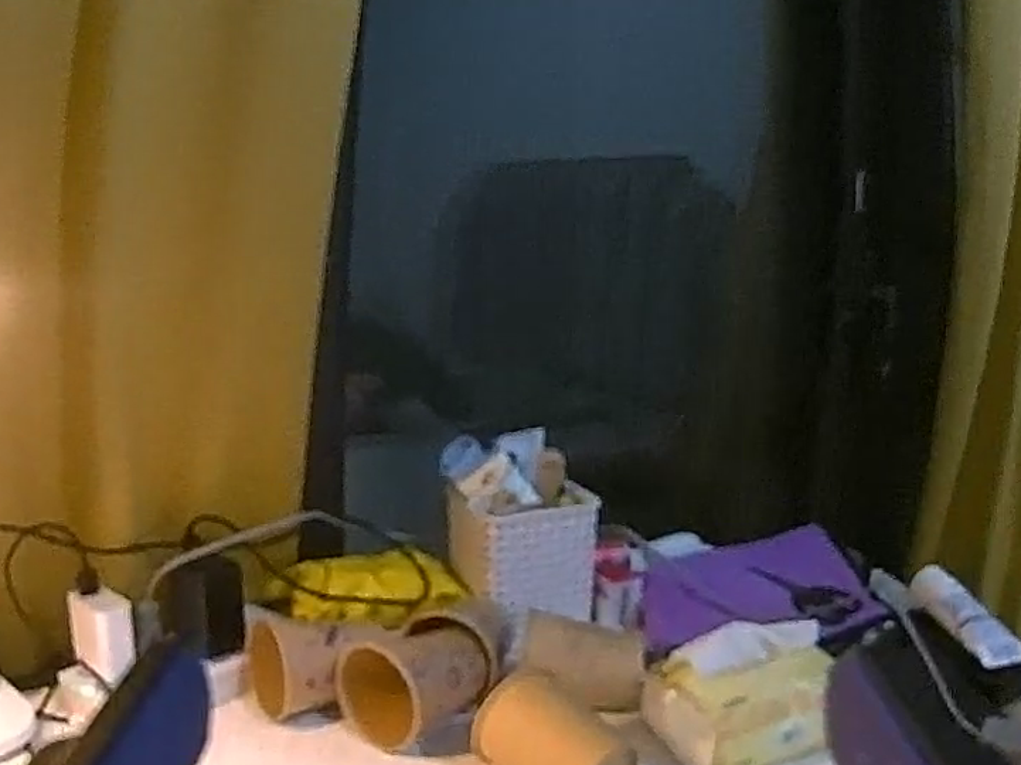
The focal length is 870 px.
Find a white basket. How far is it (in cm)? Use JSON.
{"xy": [528, 560], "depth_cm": 66.5}
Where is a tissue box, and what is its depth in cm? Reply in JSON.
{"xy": [748, 720], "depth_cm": 49.0}
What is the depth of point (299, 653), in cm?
54.0
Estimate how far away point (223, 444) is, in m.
0.592
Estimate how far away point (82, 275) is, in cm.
50.6
